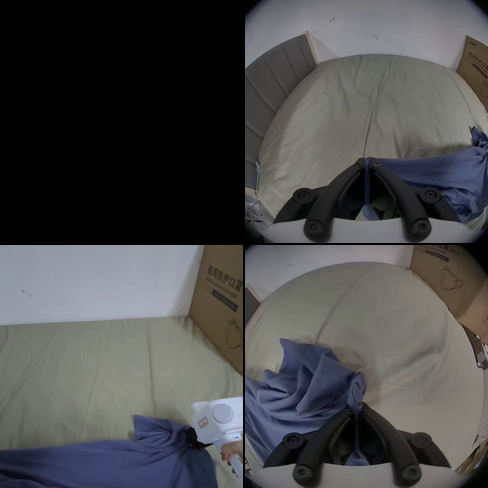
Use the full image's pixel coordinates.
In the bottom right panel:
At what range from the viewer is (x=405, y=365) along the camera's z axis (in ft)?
0.42

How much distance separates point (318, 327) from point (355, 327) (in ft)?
0.24

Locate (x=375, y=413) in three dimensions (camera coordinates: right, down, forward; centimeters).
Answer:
(1.0, 4.6, 8.2)

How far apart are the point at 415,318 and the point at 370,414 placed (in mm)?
197

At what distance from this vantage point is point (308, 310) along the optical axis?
15.9cm

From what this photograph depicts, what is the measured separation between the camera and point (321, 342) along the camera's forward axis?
0.13 meters

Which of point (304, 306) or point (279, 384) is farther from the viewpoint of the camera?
point (304, 306)

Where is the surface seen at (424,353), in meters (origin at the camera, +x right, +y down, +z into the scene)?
(0.101, -0.022, 0.136)

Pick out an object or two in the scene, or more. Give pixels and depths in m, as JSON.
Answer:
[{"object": "shirt", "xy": [319, 384], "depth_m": 0.105}]

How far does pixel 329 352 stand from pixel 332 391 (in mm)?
56

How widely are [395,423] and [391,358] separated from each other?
93 millimetres

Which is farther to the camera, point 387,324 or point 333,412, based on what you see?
point 387,324

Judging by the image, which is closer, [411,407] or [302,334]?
[411,407]

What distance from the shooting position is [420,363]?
0.13 meters

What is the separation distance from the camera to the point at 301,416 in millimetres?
98

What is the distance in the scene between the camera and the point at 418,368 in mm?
129

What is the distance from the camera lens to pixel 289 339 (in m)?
0.14

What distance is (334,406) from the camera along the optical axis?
0.12 m
